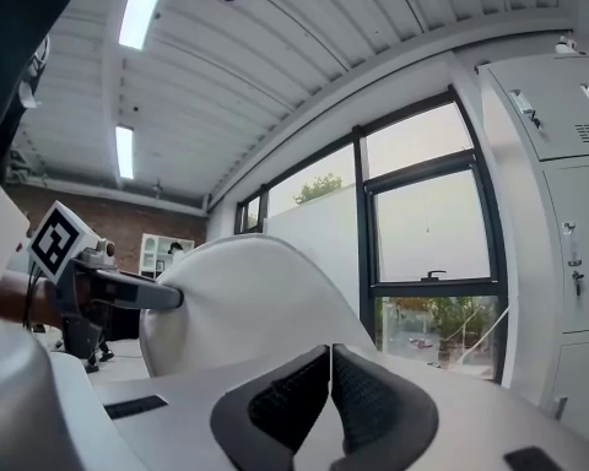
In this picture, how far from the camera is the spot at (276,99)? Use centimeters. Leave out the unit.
188.3
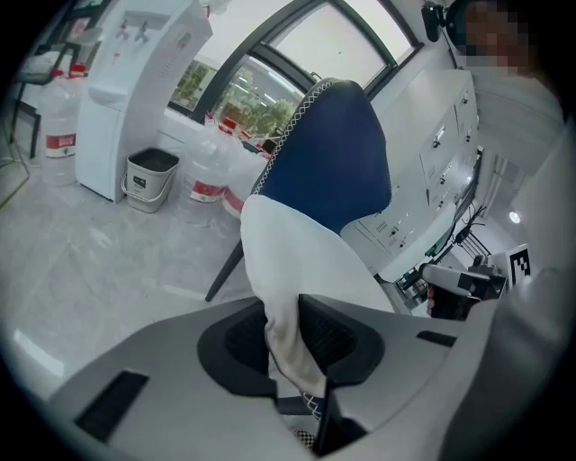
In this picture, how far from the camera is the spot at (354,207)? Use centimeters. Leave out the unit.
43.6
